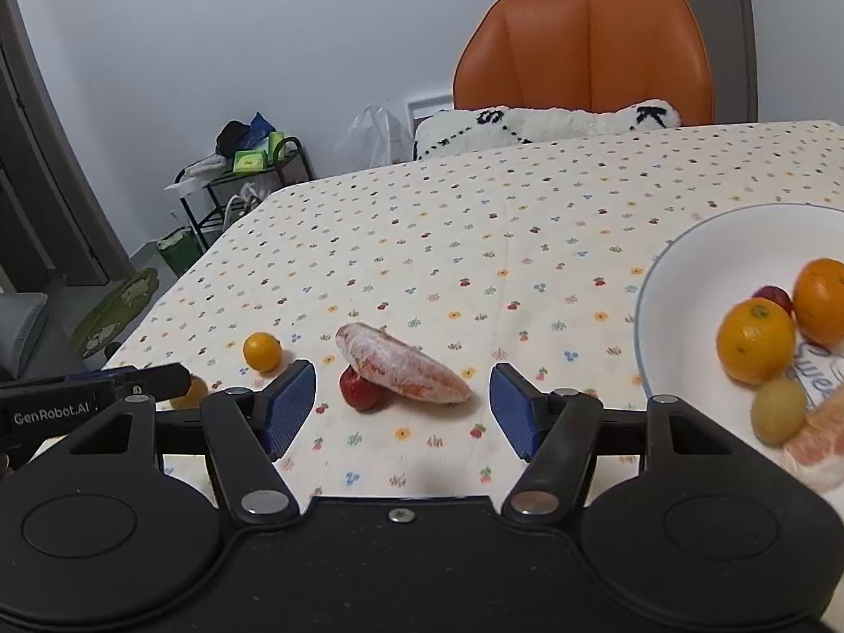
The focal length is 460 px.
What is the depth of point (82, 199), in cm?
222.4
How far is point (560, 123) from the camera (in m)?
0.671
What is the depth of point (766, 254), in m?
0.198
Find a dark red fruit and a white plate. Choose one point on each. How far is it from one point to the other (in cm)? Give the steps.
Dark red fruit: pixel (362, 393), depth ≈ 22.7 cm
White plate: pixel (738, 252), depth ≈ 20.4 cm
Difference across the image ≈ 21.7 cm
Depth difference = 22.7 - 20.4 = 2.3 cm
Distance = sqrt(difference across the image^2 + depth difference^2) = sqrt(21.7^2 + 2.3^2) = 21.8 cm
